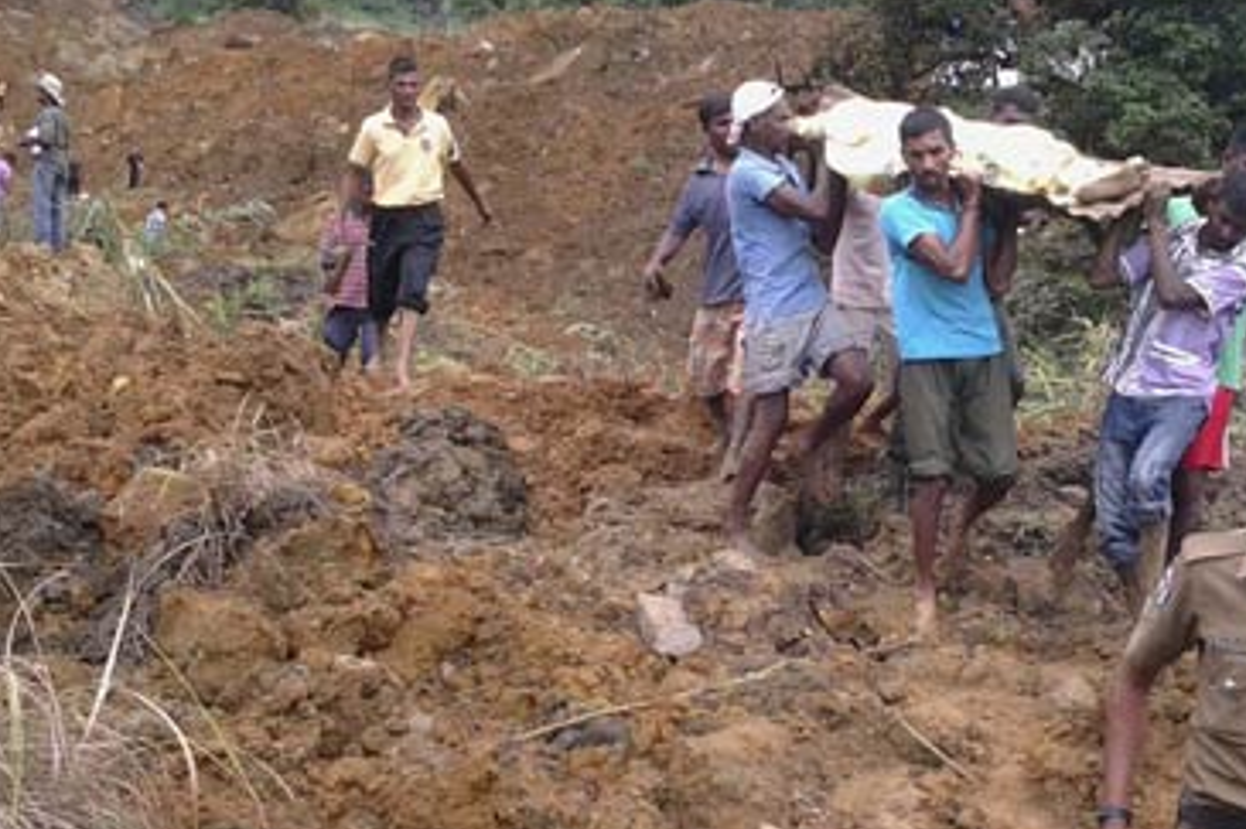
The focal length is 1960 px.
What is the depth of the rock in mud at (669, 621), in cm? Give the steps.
Edges: (638, 627), (699, 627)
Actual size ≈ 15.9 cm
Apparent size = 699 - 638 = 61 px
Depth = focal length · actual size / apparent size = 1960 · 15.9 / 61 = 510.9 cm
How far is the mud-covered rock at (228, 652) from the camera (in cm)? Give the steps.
Edges: (164, 596), (255, 687)
Actual size ≈ 30.4 cm
Apparent size = √((255 - 164)² + (687 - 596)²) = 129 px
Depth = focal length · actual size / apparent size = 1960 · 30.4 / 129 = 461.9 cm
